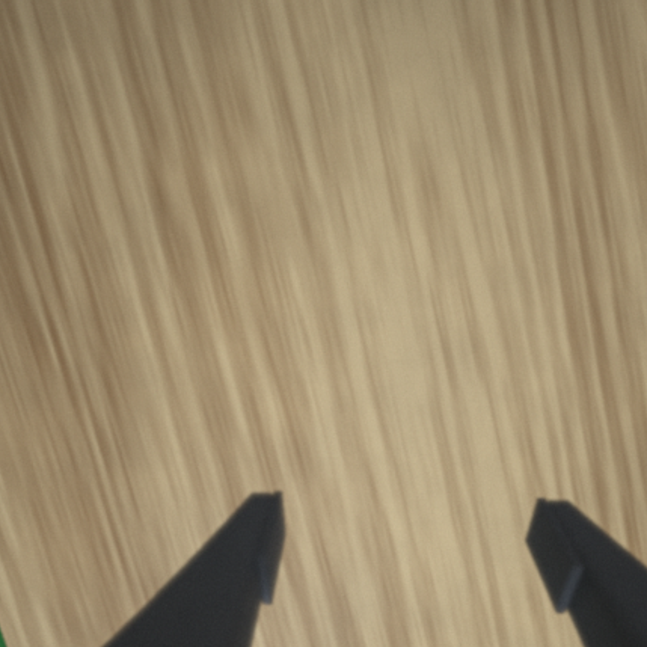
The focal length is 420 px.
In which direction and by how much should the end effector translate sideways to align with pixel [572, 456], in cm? right: 11.1
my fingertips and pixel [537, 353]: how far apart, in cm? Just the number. 18.0
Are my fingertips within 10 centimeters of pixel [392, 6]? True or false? false
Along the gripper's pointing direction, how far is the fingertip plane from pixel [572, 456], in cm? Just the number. 13.3
